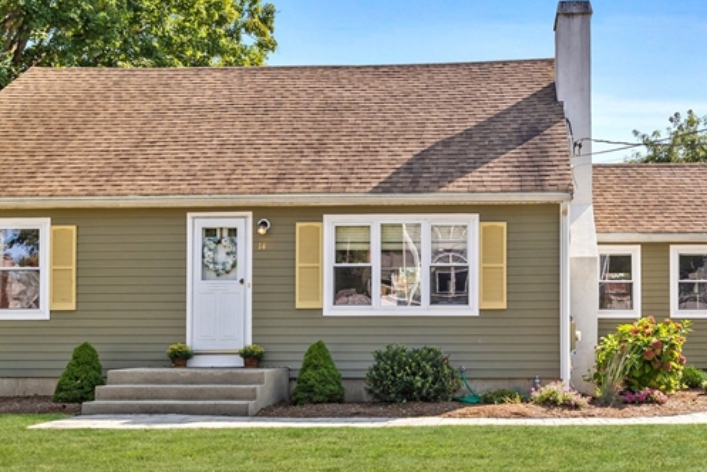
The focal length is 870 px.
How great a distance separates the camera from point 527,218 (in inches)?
518

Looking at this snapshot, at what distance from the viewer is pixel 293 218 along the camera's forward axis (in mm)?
13932

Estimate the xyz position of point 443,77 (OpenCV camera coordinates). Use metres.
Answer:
(1.77, -3.06, 17.11)

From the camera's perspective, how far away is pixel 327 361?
42.6ft

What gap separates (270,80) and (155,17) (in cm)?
684

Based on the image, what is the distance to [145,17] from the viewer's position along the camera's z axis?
75.6 feet

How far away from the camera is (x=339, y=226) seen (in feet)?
45.3

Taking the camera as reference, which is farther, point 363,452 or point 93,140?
point 93,140

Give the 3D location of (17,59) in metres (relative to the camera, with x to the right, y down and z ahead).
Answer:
(-7.98, -4.22, 22.90)

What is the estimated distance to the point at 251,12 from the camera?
2770 cm

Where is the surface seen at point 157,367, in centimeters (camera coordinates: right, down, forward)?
(-299, 206, 1399)

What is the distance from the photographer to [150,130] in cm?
1619

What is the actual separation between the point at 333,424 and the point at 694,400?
5652 millimetres

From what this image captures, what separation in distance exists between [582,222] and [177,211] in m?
6.77

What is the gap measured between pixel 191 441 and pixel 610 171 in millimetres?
11363

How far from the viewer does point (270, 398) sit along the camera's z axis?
1289cm

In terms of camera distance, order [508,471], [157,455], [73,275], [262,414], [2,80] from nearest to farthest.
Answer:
[508,471], [157,455], [262,414], [73,275], [2,80]

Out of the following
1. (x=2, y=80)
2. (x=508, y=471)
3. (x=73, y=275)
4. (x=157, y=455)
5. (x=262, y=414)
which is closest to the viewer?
(x=508, y=471)

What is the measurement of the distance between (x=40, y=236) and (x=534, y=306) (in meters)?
7.86

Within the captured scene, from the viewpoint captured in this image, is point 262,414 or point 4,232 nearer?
point 262,414

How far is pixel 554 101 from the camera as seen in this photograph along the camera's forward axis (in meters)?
15.5

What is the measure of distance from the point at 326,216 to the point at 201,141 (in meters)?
3.12

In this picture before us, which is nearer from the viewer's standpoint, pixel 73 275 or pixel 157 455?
pixel 157 455
